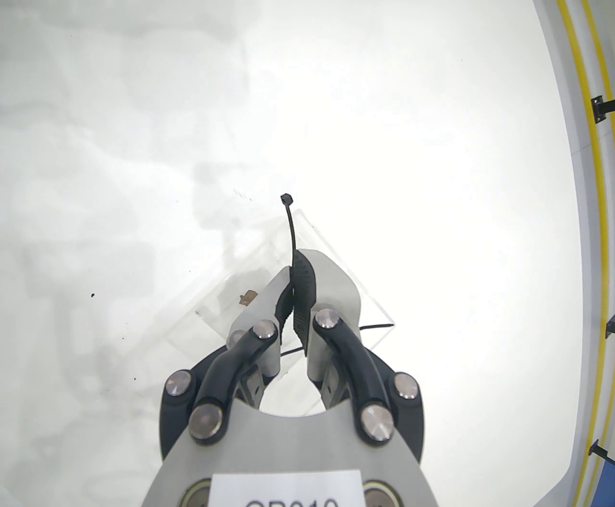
**Question:** Which lies at the greater depth: point x=318, y=412 or point x=83, y=150?
a. point x=318, y=412
b. point x=83, y=150
**Answer:** a. point x=318, y=412

**Question:** State how much farther from the camera point x=361, y=102 is than point x=419, y=408.
a. 3 centimetres
b. 2 centimetres
c. 5 centimetres
d. 10 centimetres
**Answer:** d. 10 centimetres

**Question:** Is the gap between the camera and point x=347, y=190 smaller than 7 centimetres?
a. No
b. Yes
**Answer:** a. No

**Question:** For this image, determine the depth of point x=195, y=340.
a. 8 centimetres
b. 11 centimetres
c. 16 centimetres
**Answer:** c. 16 centimetres

**Question:** Find the distance between point x=531, y=473 and the camera.
a. 53 centimetres
b. 29 centimetres
**Answer:** b. 29 centimetres

